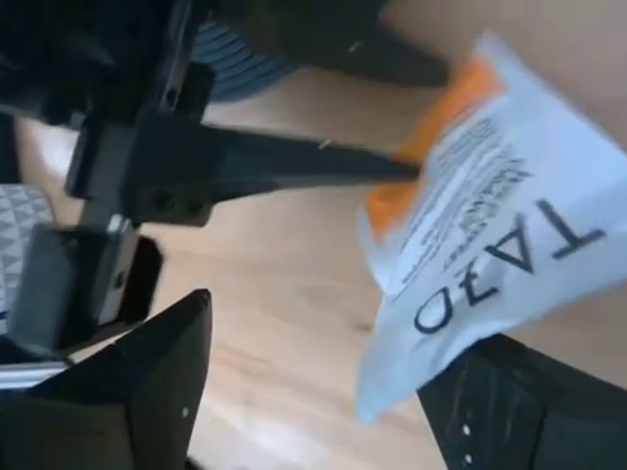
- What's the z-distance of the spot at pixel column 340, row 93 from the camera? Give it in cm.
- Approximately 15.8 cm.
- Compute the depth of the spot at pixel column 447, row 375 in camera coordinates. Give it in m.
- Approximately 0.089 m.
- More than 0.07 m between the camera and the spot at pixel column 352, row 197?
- Yes.
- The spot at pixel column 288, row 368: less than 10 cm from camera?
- No.
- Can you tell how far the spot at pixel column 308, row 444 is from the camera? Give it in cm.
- Approximately 19.2 cm.
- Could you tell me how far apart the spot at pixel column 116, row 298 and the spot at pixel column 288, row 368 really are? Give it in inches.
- Approximately 3.9 in.
